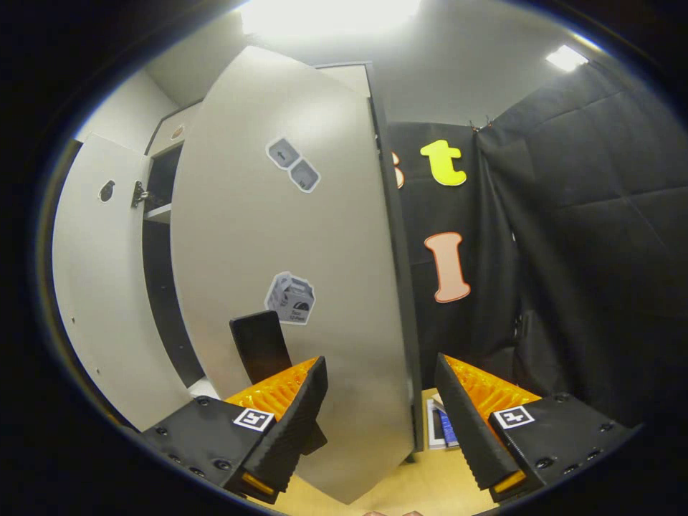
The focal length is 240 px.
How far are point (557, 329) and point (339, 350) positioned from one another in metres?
0.871

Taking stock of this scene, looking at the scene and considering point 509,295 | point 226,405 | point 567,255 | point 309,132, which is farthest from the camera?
point 509,295

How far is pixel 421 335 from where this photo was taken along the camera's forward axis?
2.613 ft

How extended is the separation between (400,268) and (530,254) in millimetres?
771

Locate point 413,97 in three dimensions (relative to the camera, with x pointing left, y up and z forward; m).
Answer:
(-0.328, 1.001, 0.911)

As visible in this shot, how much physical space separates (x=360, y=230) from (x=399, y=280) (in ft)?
0.295

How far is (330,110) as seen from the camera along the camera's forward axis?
0.921 ft

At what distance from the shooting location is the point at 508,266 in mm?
789

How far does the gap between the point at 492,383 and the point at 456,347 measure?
90.5 cm

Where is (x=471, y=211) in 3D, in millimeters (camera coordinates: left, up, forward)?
(-541, 232, 855)

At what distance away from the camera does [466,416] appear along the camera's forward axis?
68 millimetres

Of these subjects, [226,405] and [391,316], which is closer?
[226,405]

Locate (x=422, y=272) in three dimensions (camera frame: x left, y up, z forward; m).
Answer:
(-0.292, -0.062, 0.819)

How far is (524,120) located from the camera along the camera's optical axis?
1.686 ft

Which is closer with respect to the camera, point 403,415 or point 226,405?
point 226,405

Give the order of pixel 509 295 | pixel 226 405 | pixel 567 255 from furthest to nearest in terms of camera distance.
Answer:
1. pixel 509 295
2. pixel 567 255
3. pixel 226 405

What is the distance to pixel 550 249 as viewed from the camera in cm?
57.0

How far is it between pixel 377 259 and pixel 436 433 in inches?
24.53

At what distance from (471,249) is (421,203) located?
0.311 m

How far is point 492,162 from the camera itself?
80.2 centimetres

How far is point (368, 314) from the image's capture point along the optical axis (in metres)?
0.282

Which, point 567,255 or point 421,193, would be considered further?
point 421,193

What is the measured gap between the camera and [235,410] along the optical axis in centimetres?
6.8
